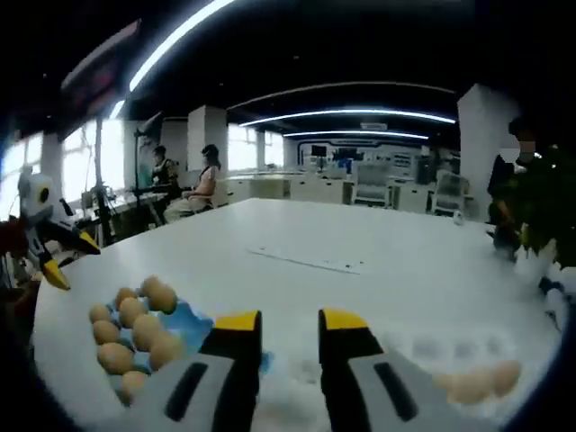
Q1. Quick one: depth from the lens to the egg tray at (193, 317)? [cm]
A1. The depth is 18.7 cm.

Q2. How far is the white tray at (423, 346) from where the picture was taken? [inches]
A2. Approximately 5.8 in.

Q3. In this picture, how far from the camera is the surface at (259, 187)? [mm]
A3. About 3243 mm from the camera.

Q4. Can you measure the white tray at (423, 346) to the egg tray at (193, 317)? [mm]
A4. I get 282 mm.

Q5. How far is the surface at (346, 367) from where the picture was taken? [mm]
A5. Roughly 54 mm from the viewpoint.

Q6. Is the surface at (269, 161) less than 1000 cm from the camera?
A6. Yes.

